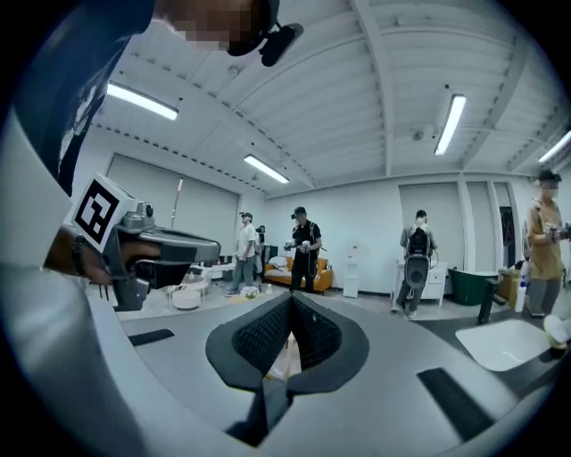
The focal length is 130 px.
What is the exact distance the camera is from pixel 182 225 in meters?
2.764

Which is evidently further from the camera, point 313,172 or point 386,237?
point 313,172

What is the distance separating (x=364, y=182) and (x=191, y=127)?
12.452ft

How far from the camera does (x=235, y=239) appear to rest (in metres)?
3.895

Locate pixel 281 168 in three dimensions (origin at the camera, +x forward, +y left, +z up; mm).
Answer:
(3088, 243, 1431)

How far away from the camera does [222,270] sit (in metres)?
3.352

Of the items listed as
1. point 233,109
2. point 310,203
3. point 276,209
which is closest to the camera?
point 233,109

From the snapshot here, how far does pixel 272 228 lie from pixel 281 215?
523mm

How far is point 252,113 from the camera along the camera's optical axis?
1.564 metres

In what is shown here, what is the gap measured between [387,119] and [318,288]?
314.2cm

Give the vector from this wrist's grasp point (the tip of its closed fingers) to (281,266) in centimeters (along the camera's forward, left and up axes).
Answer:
(354.3, 27.3, -101.6)

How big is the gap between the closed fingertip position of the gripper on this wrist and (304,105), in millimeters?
2136

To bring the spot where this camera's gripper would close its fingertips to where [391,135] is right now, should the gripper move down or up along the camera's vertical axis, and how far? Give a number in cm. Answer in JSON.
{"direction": "up", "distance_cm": 138.9}

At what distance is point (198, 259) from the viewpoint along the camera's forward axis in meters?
0.138

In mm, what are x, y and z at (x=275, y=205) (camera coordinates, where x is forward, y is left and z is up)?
(4523, 554, 748)

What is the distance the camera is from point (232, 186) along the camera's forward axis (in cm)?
368.2

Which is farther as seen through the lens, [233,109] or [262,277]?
[262,277]

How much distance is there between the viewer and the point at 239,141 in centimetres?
215.5

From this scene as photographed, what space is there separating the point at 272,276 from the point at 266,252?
0.743 metres

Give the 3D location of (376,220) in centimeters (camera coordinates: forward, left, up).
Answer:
(276.3, -192.4, 15.6)

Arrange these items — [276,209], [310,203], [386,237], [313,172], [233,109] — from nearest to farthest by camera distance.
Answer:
1. [233,109]
2. [386,237]
3. [313,172]
4. [310,203]
5. [276,209]

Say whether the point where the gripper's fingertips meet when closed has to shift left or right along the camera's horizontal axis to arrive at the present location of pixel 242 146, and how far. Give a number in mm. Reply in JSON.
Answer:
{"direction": "left", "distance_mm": 955}

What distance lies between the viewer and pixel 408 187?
2.492 metres

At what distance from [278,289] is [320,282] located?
3.287ft

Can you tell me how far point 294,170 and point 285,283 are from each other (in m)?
2.685

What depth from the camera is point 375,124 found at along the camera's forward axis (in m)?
1.539
